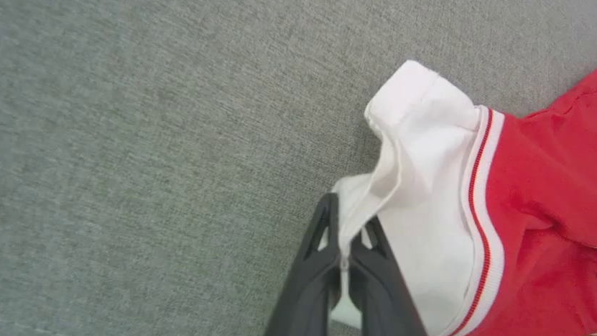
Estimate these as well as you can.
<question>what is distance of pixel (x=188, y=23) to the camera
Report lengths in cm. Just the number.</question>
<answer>15</answer>
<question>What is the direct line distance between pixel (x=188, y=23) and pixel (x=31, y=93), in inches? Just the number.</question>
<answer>2</answer>
